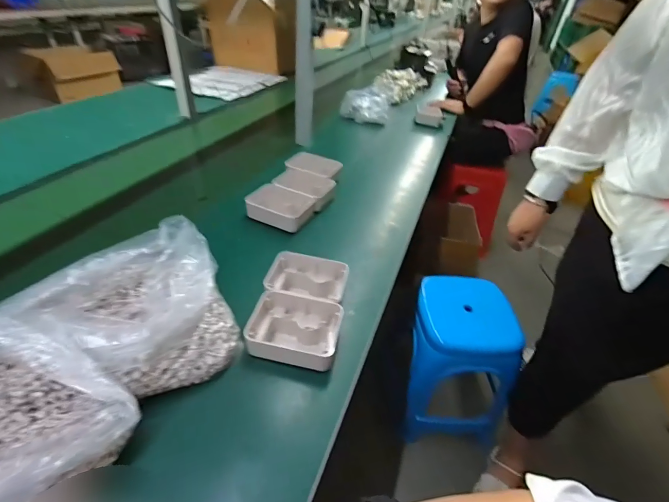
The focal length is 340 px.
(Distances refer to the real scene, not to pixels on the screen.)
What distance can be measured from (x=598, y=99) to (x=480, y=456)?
100.0 cm

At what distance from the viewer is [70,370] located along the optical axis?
360mm

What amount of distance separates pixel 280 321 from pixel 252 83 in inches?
49.63

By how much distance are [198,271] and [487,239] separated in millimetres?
1682

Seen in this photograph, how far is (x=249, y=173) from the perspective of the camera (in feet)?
4.586

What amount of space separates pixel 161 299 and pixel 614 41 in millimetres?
892

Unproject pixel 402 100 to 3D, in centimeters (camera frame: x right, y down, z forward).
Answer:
(30.7, -67.5, 152.0)

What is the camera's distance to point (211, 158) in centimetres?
130.8

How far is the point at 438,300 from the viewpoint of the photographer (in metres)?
1.002

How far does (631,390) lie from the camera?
1.160 meters

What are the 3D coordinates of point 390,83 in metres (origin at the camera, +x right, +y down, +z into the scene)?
(0.252, -0.753, 1.526)

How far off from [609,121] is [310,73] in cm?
71.0

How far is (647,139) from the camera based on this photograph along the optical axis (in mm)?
587

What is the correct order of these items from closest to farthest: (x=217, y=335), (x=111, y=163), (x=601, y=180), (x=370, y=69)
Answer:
(x=217, y=335) < (x=601, y=180) < (x=111, y=163) < (x=370, y=69)

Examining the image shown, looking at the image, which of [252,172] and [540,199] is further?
[252,172]

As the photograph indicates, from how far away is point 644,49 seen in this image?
0.575 meters

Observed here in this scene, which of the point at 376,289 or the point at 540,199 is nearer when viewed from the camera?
the point at 376,289

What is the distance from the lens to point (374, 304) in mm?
598

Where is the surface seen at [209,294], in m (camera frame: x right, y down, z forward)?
(-0.184, 0.065, 0.499)

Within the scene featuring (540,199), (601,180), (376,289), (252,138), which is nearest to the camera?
(376,289)

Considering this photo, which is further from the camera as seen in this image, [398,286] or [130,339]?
[398,286]

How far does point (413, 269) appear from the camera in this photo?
162.5 cm

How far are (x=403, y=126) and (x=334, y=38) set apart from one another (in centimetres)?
132.5
